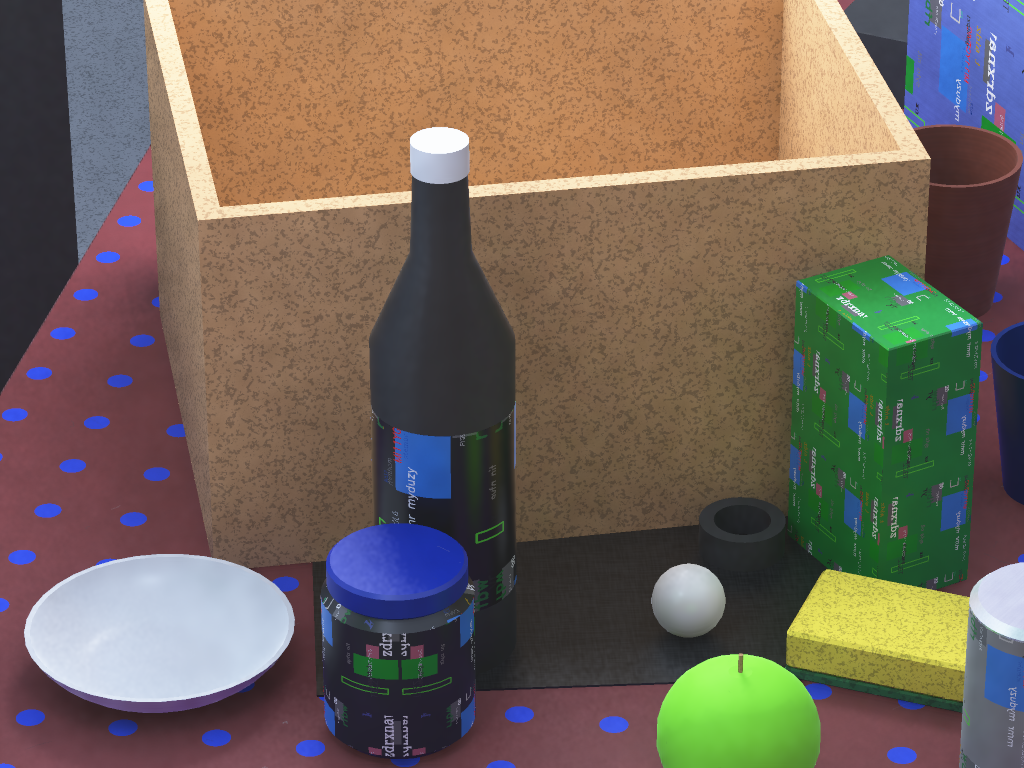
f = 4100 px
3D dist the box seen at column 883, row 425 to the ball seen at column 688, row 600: 0.14m
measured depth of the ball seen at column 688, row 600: 2.19m
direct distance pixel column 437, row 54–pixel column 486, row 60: 0.03m
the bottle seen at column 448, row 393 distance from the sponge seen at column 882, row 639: 0.27m
